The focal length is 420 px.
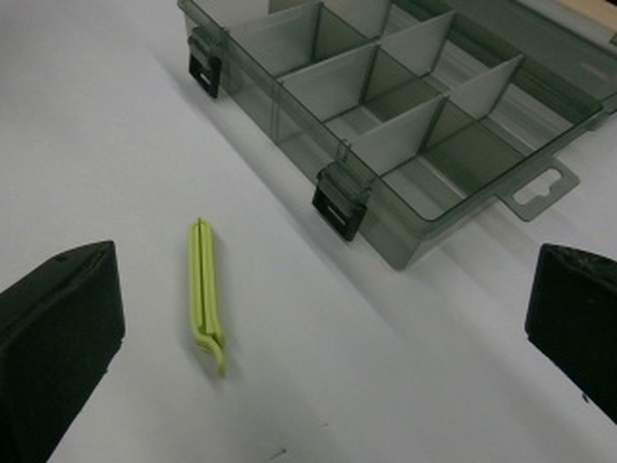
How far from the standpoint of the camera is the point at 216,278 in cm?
18.0

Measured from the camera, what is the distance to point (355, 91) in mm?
237

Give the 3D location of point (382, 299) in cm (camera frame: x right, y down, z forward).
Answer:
(3.2, 3.0, 18.3)

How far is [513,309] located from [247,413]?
0.401ft

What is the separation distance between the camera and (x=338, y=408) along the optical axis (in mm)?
156

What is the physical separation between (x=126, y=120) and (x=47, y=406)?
197mm

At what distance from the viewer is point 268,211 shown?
0.203 meters

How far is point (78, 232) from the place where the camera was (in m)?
0.184

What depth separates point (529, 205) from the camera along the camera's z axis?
17.9 centimetres

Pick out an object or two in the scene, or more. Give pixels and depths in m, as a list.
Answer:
- clip (207, 290): 0.161 m

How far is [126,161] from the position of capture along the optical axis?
210 millimetres

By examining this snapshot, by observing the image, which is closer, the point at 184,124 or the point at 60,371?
the point at 60,371

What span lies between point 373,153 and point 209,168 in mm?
83

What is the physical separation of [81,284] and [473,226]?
0.186 metres

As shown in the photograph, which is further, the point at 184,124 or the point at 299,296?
the point at 184,124

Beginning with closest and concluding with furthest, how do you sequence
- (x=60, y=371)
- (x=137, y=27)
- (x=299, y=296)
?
(x=60, y=371)
(x=299, y=296)
(x=137, y=27)

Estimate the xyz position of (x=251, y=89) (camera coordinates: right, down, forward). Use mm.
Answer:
(-30, -74, 218)

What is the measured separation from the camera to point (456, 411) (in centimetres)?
16.0
